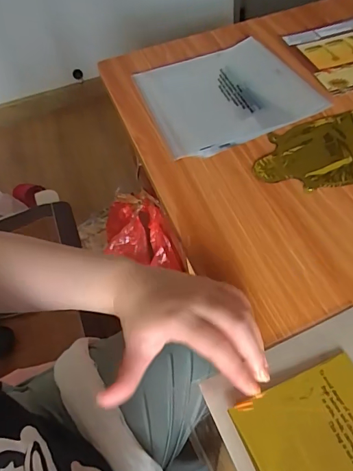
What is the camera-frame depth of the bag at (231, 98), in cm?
55.3
